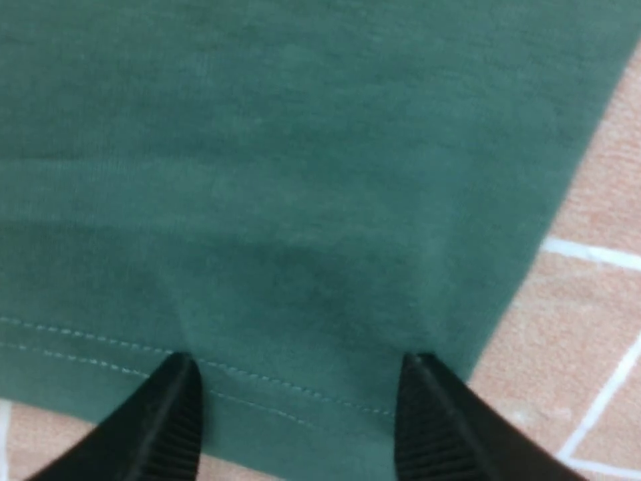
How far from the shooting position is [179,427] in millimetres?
96

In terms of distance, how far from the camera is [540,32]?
3.63 inches

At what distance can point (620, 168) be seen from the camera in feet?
0.34

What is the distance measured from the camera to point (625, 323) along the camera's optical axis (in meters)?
0.12

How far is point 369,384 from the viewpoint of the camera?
124 mm

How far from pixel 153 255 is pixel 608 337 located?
88 mm

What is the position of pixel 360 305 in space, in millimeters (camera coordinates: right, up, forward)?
(8, -12, 114)

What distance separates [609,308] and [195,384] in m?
0.08

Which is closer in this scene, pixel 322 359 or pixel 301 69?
pixel 301 69

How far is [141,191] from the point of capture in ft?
0.34

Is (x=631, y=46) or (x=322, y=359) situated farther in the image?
(x=322, y=359)

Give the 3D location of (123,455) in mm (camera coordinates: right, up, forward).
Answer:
(-26, -28, 77)

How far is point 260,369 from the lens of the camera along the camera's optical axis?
12.2 cm

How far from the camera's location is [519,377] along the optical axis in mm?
124

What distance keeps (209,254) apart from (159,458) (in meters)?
0.04

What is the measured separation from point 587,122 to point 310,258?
51mm

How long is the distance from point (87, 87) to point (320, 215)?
0.144 ft

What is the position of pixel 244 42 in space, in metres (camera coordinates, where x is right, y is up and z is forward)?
(-0.012, 0.030, 0.092)

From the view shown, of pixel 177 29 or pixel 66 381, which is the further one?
pixel 66 381

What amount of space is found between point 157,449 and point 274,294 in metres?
0.04

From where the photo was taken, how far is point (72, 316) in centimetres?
11.8
